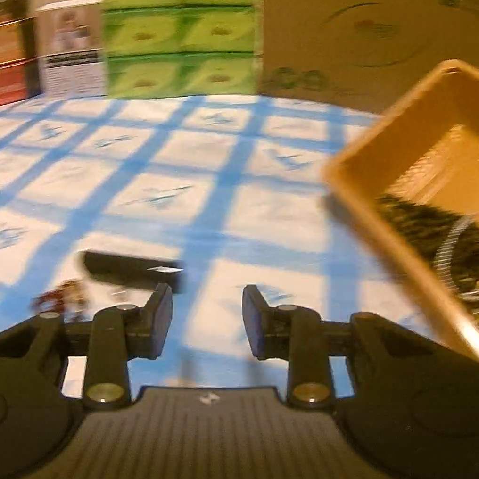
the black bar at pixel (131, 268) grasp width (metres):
0.025
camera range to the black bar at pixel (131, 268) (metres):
0.247
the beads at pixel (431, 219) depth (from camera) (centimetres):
26.8
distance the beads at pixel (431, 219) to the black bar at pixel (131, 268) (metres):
0.256
